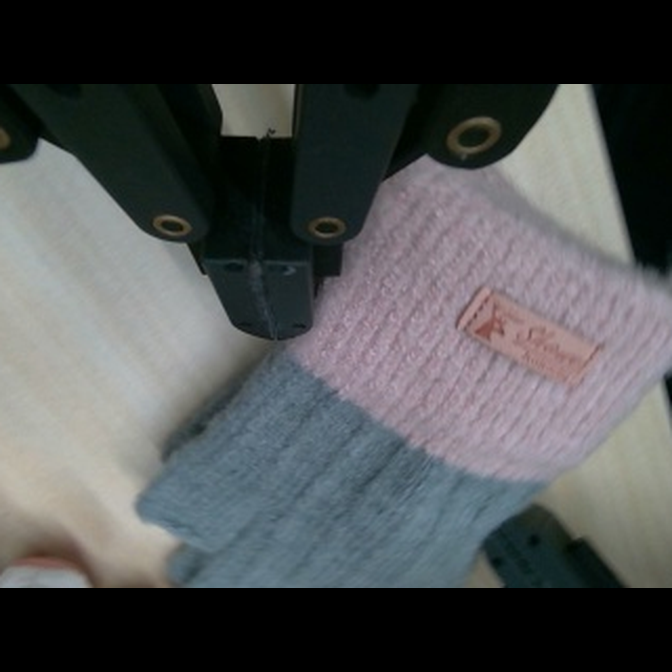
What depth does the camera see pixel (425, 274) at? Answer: 10.2 centimeters
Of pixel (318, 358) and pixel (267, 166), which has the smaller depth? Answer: pixel (267, 166)
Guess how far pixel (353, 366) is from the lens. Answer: 11.3 centimeters
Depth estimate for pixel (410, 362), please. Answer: 10.9 centimeters
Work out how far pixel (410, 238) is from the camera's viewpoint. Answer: 9.9 centimeters
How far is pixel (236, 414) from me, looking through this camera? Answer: 12.1 centimeters
